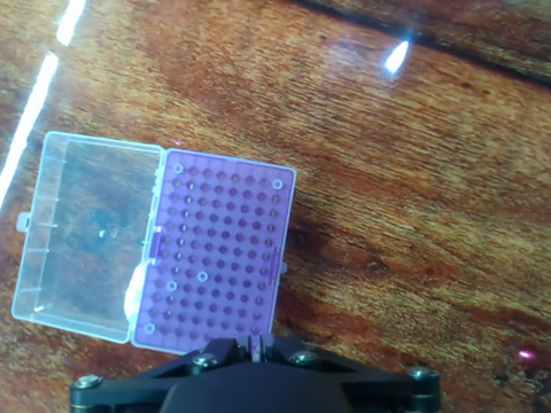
Please give distance of the spot at pixel (15,189) from the spot at pixel (56,246). I need it in millimetres.
51 millimeters

Give the depth of the spot at pixel (56,246) relative to the camera. I need it in millimetres.
361 millimeters

Which object, the spot at pixel (447,72) or the spot at pixel (251,278), has more distance to the camera?
The spot at pixel (447,72)

